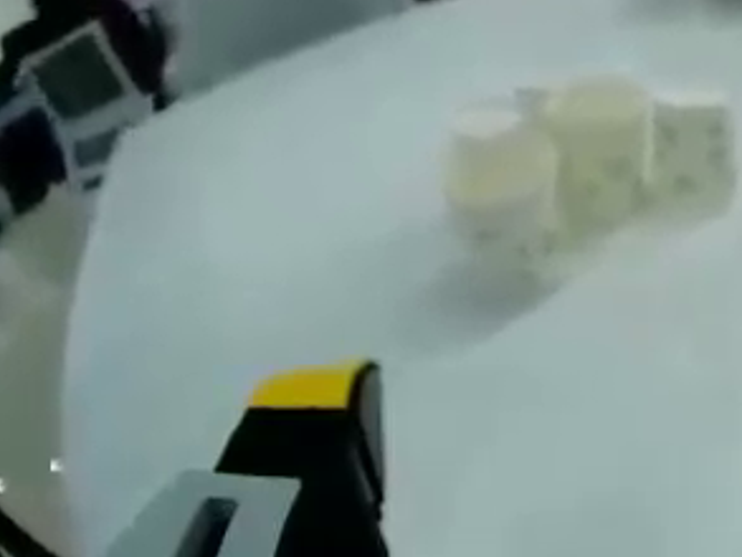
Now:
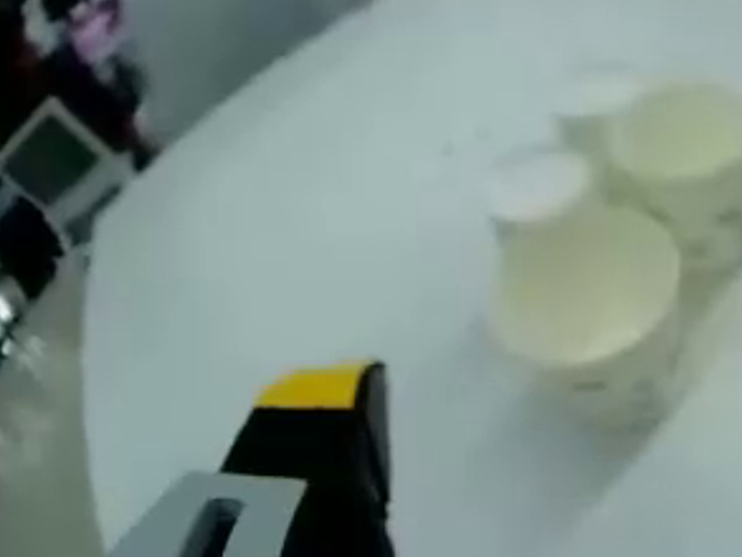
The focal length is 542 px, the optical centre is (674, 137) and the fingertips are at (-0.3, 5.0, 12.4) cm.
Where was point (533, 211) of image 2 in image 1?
[482, 133]
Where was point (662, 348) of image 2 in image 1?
[537, 223]
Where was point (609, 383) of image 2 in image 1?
[496, 238]
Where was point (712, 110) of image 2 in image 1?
[619, 92]
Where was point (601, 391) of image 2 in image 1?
[489, 242]
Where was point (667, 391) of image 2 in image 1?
[539, 269]
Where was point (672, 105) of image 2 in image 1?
[595, 88]
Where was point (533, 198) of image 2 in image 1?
[482, 126]
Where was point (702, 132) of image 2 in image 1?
[607, 107]
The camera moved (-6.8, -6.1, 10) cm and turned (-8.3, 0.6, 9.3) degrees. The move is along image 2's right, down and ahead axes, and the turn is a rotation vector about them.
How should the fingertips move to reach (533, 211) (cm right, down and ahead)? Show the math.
Match in image 1: (482, 133)
Lens distortion: small
Corrected for the turn = (482, 133) rotated by (8.3, -0.6, -9.3) degrees = (470, 86)
Disparity in y = 86 − 211 = -125 px
Pixels from centre = 86 − 137 = -51 px
Depth = (focal length × move down − pixels from centre × move ahead) / disparity = (542 × (-6.1) − (-51) × 10) / (-125) = (-3306.2 − (-510)) / (-125) = -2796.2 / (-125) = 22.4 cm
Right of the camera ≈ -6.0 cm
Down from the camera ≈ 3.2 cm
From the fingertips = (right, down, depth) − fingertips = (-6.0, 3.2, 22.4) − (-0.3, 5.0, 12.4) = (-5.7, -1.8, 10.0) cm
If I closed now, would that point be between the fingertips? no
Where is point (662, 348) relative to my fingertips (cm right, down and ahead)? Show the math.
Match in image 1: (537, 223)
Lens distortion: small
Corrected for the turn = (537, 223) rotated by (8.3, -0.6, -9.3) degrees = (542, 165)
Disparity in y = 165 − 348 = -183 px
Pixels from centre = 165 − 137 = 28 px
Depth = (focal length × move down − pixels from centre × move ahead) / disparity = (542 × (-6.1) − 28 × 10) / (-183) = (-3306.2 − 280) / (-183) = -3586.2 / (-183) = 19.6 cm
Right of the camera ≈ -0.5 cm
Down from the camera ≈ 8.1 cm
From the fingertips = (right, down, depth) − fingertips = (-0.5, 8.1, 19.6) − (-0.3, 5.0, 12.4) = (-0.2, 3.1, 7.2) cm
If I closed now, would that point be between the fingertips? no
